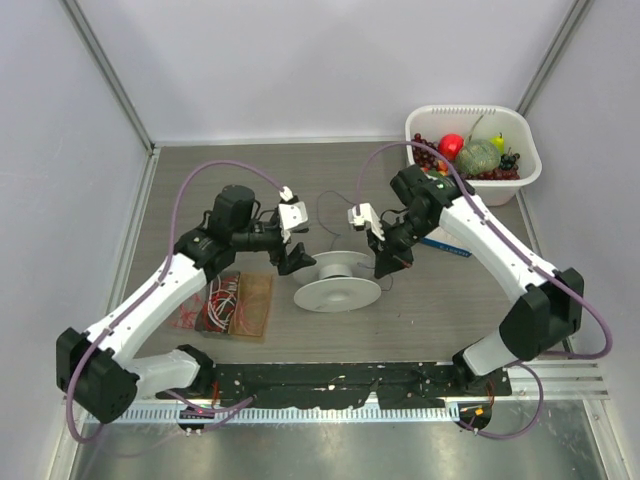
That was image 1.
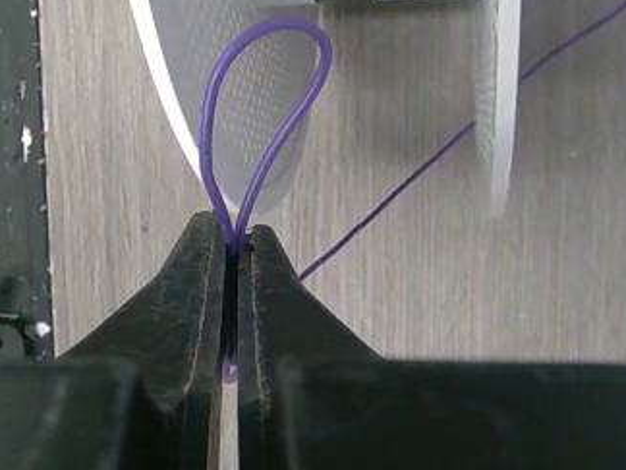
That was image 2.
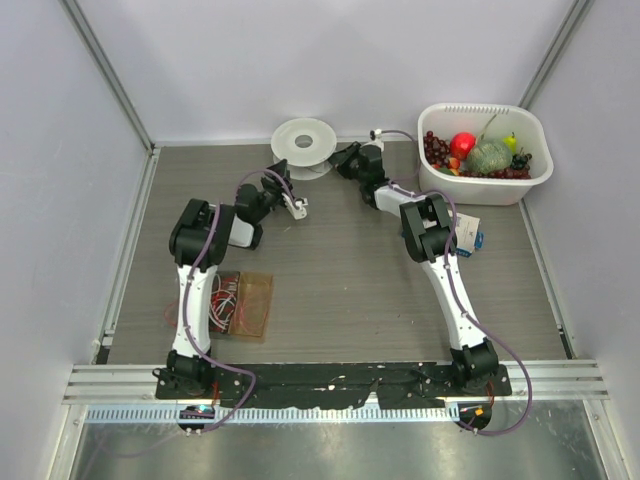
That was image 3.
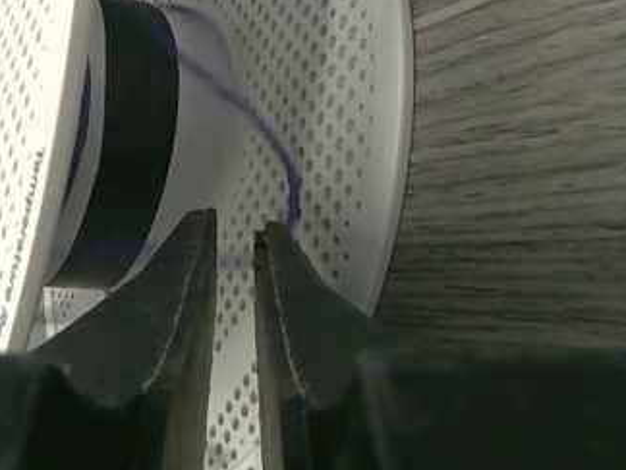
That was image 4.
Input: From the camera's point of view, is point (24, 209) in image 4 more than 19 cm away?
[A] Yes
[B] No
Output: B
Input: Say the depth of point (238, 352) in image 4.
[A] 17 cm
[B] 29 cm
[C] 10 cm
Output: A
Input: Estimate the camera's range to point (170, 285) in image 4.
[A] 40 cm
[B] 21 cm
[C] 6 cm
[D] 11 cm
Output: D
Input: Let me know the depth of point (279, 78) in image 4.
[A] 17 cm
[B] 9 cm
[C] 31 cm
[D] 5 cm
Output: A
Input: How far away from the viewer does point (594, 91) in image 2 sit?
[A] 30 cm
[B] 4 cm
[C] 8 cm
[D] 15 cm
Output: A
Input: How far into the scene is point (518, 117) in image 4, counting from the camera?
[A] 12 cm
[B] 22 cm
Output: A
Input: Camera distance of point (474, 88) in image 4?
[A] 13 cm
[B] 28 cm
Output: A
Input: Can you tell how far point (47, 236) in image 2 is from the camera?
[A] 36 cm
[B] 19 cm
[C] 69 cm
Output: A
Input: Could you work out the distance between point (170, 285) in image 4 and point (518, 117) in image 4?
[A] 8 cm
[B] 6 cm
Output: B
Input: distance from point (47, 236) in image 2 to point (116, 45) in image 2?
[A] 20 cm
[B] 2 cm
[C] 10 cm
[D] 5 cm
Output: C
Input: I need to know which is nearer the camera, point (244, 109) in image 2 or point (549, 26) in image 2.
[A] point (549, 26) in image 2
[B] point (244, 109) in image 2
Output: B
